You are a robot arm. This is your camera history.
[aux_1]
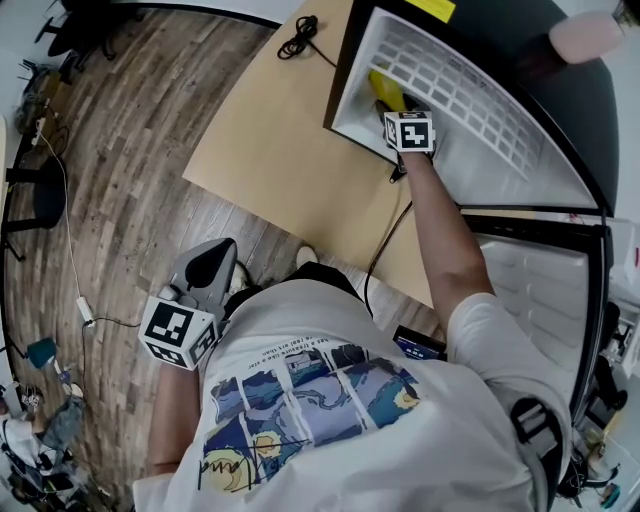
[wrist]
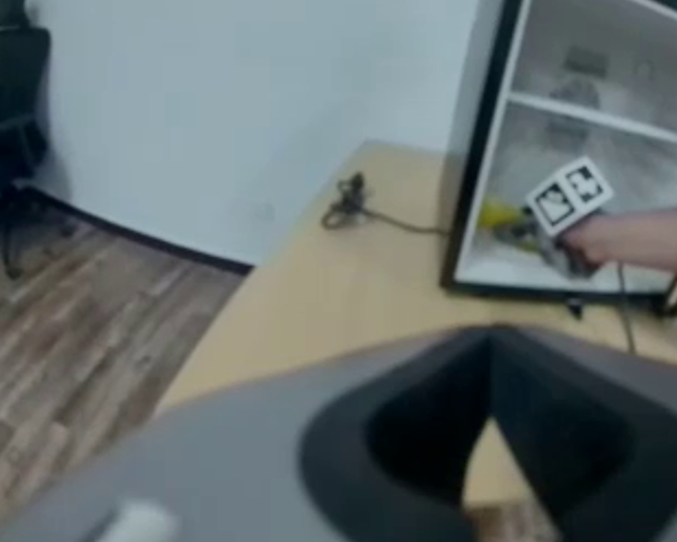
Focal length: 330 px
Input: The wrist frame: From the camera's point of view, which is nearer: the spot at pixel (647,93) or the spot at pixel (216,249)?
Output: the spot at pixel (647,93)
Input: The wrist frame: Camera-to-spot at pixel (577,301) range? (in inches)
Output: 16.9in
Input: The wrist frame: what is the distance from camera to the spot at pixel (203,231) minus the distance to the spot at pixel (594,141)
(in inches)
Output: 45.9in
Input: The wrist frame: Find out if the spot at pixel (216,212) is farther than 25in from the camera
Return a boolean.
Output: true
